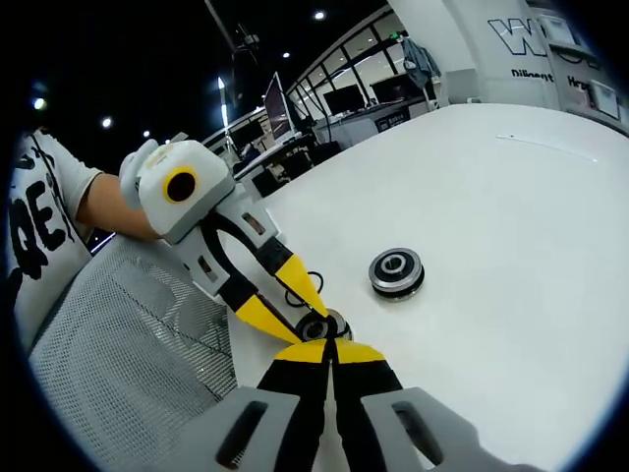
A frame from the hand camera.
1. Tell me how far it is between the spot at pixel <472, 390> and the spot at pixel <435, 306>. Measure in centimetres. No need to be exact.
Around 7 centimetres
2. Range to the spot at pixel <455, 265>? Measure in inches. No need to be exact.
Around 6 inches
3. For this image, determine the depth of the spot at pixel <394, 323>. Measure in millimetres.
Around 133 millimetres
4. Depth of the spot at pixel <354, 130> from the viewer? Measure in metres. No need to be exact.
Around 1.97 metres
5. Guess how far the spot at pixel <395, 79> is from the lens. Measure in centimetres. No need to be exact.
Around 190 centimetres
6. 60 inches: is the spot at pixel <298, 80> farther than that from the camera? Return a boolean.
True
